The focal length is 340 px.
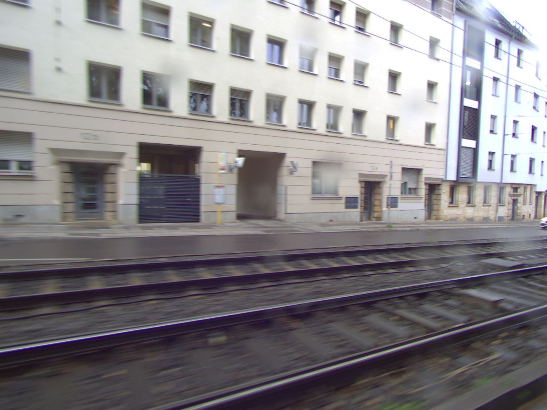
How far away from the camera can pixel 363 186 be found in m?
23.2

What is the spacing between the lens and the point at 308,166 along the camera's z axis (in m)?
19.6

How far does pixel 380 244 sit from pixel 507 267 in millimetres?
3864

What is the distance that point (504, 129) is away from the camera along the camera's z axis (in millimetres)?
31192

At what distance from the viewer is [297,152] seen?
19098 millimetres

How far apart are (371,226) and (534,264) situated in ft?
34.3

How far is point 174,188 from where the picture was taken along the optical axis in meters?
15.8

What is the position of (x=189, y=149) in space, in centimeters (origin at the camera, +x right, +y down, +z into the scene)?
(-489, -313, 1969)

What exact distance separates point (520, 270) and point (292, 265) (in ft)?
16.6

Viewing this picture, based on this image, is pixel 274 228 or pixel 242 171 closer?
pixel 274 228

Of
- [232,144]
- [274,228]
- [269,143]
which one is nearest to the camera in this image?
[274,228]

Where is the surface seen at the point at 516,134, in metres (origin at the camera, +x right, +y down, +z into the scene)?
(23.00, -6.36, 32.47)

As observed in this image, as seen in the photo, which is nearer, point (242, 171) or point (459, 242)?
point (459, 242)

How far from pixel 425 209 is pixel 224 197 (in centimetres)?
1753

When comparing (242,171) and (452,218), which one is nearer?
(242,171)

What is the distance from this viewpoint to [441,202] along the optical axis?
27066 millimetres

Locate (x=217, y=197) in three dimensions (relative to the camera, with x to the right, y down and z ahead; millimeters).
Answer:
(-2697, -358, 16368)

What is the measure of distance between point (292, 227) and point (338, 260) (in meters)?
7.91

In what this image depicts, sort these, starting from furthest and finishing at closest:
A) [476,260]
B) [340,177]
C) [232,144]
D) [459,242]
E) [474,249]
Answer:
1. [340,177]
2. [232,144]
3. [459,242]
4. [474,249]
5. [476,260]

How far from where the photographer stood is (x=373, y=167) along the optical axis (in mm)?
22419

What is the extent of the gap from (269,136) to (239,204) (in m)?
7.96

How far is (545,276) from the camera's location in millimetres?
7555

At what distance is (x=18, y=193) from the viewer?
12511mm
